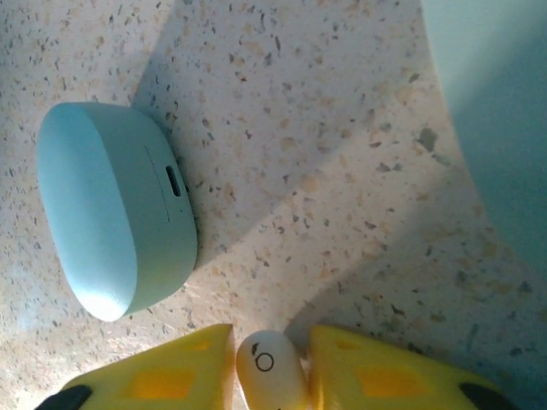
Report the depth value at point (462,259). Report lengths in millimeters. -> Approximately 72 mm.
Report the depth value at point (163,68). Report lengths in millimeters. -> Approximately 110 mm.
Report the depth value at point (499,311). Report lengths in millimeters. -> Approximately 69 mm.
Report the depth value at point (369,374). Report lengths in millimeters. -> Approximately 72 mm.
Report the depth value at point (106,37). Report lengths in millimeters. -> Approximately 124 mm.
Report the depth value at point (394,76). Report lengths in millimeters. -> Approximately 73 mm.
